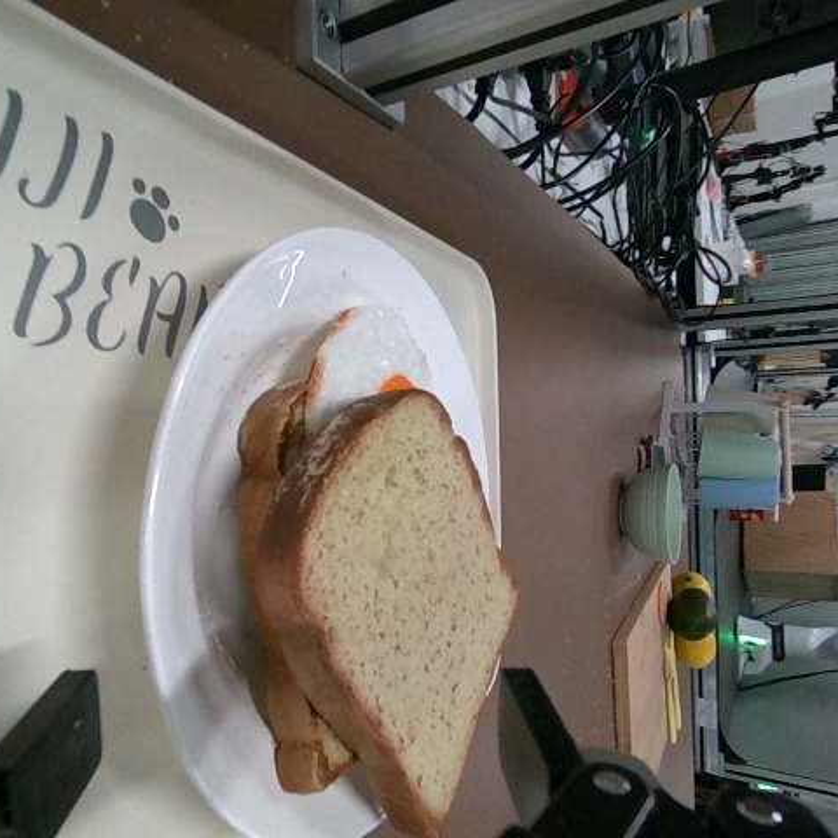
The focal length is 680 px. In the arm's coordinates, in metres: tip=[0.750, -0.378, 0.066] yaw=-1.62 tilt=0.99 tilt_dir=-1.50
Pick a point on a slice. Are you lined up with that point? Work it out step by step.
Slice: pixel (386, 592)
Where the gripper would land if lowered vertically: (179, 653)
Offset right in the picture ≈ 0.060 m
Offset up in the picture ≈ 0.008 m
Picture right, in the arm's axes = (cos(yaw), sin(yaw)) = (cos(-1.62), sin(-1.62)) = (-0.049, -0.999)
Picture up, in the arm's axes = (-sin(yaw), cos(yaw)) = (0.999, -0.049)
Move = offset right × picture right + offset up × picture up = 0.060 × (-0.049, -0.999) + 0.008 × (0.999, -0.049) = (0.005, -0.060) m
Goal = tip + move = (0.750, -0.378) + (0.005, -0.060) = (0.755, -0.438) m
Distance to move = √(0.005² + (-0.060)²) = 0.060 m
Lined up (within 0.02 m)? 0.060 ≥ 0.02, so no
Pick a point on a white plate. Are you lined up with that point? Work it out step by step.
White plate: pixel (259, 332)
Where the gripper would land if lowered vertically: (179, 653)
Offset right in the picture ≈ 0.044 m
Offset up in the picture ≈ 0.095 m
Picture right, in the arm's axes = (cos(yaw), sin(yaw)) = (cos(-1.62), sin(-1.62)) = (-0.049, -0.999)
Picture up, in the arm's axes = (-sin(yaw), cos(yaw)) = (0.999, -0.049)
Move = offset right × picture right + offset up × picture up = 0.044 × (-0.049, -0.999) + 0.095 × (0.999, -0.049) = (0.093, -0.049) m
Goal = tip + move = (0.750, -0.378) + (0.093, -0.049) = (0.843, -0.427) m
Distance to move = √(0.093² + (-0.049)²) = 0.105 m
Lined up (within 0.02 m)? 0.105 ≥ 0.02, so no
